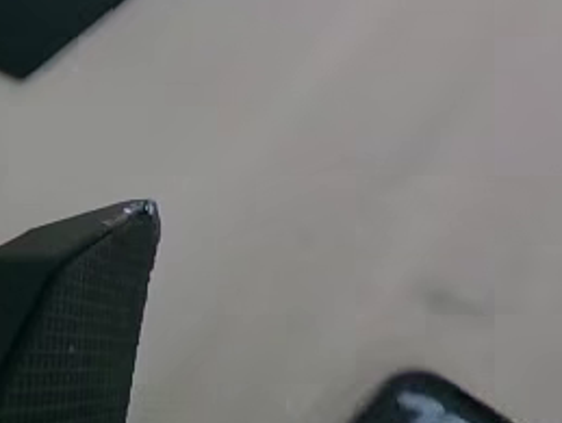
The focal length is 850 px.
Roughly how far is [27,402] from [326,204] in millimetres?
143

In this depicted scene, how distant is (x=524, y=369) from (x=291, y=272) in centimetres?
5.5

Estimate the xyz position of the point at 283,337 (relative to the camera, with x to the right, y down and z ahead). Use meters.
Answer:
(0.001, 0.026, 0.184)

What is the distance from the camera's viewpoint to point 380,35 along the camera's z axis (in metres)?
0.25

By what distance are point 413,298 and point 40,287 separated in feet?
0.41

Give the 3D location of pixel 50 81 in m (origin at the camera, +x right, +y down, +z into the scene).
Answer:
(-0.064, -0.037, 0.245)

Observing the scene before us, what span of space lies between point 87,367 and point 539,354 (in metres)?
0.12

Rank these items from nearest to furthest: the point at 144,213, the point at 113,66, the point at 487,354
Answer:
the point at 144,213
the point at 487,354
the point at 113,66

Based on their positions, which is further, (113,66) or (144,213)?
(113,66)

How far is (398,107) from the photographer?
0.23m

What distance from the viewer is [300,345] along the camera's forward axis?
183 mm

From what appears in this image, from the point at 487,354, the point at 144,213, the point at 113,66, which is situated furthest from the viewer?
the point at 113,66

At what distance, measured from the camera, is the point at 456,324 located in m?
0.18

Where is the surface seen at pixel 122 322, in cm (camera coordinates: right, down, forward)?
(-1.6, 1.1, 9.3)

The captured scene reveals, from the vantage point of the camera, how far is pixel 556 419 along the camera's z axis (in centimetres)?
16.6

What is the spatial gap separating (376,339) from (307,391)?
1.9 centimetres

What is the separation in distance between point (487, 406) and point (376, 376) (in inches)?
0.94

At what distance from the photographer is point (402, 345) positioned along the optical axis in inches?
7.14

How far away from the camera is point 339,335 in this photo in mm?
184

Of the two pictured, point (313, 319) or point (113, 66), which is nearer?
point (313, 319)

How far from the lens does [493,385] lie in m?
0.17

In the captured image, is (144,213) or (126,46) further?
(126,46)

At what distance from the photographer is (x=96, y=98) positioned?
239mm
